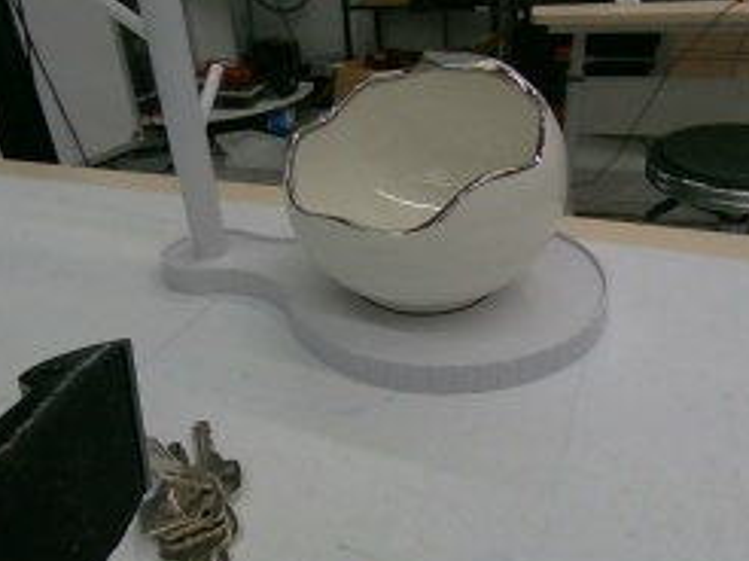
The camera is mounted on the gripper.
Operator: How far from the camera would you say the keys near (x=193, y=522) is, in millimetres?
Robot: About 229mm
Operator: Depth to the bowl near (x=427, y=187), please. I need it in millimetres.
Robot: About 368mm
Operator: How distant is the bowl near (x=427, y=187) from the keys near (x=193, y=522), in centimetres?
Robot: About 22.1cm
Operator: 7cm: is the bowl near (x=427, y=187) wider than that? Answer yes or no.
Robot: Yes
